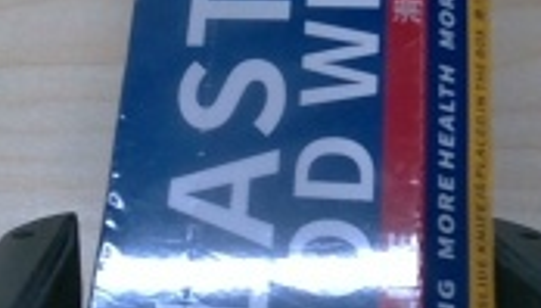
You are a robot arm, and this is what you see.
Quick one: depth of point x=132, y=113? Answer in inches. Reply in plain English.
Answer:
Maybe 3.5 in.
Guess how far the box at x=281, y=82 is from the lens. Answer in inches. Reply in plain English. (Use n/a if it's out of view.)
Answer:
Depth: 3.6 in.
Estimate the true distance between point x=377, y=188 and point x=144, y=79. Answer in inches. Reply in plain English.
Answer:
1.3 in or so.
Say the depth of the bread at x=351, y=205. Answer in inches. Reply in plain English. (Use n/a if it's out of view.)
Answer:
n/a
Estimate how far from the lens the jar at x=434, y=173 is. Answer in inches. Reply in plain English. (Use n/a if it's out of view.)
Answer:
n/a
